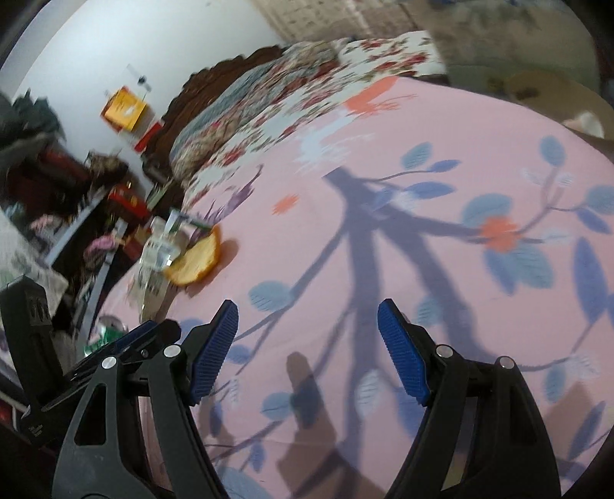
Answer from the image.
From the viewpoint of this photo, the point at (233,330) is 0.11 m away.
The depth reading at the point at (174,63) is 1.47 m.
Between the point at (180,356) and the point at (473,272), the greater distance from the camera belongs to the point at (473,272).
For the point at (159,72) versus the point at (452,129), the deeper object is the point at (159,72).
